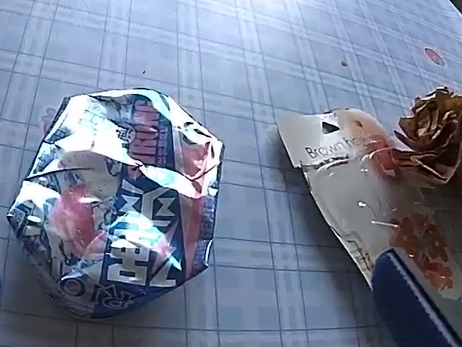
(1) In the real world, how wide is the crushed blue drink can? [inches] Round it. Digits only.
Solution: 3
